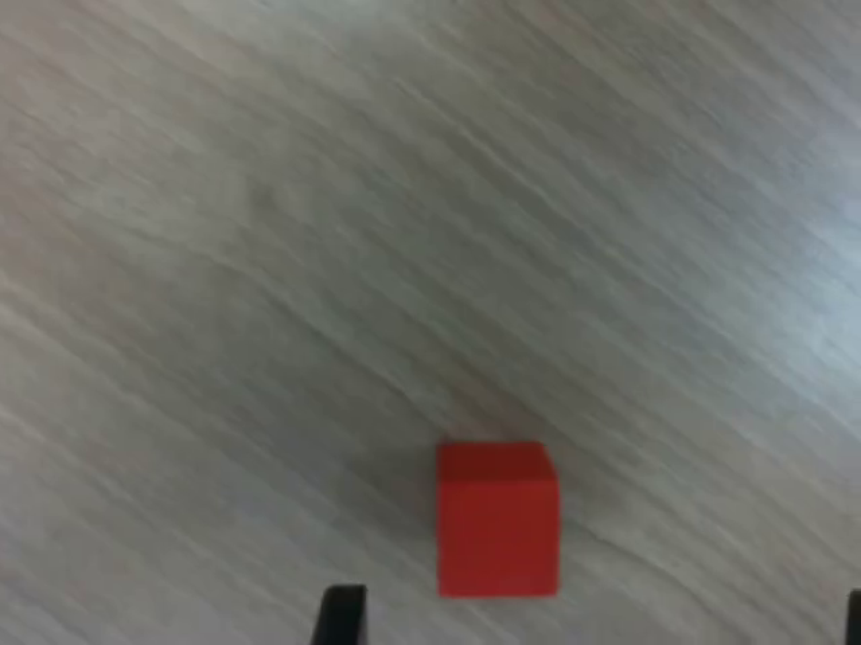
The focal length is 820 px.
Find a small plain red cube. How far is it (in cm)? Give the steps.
Pixel: (498, 489)
Opposite edges: (499, 444), (499, 595)
Size in pixels = 595 - 444 = 151 px
Real size ~ 3.4 cm
Depth = focal length * real size / size in pixels = 820 * 3.4 / 151 = 18.5 cm
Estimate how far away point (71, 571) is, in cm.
20.0
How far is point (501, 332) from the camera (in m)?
0.189
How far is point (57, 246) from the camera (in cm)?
18.6
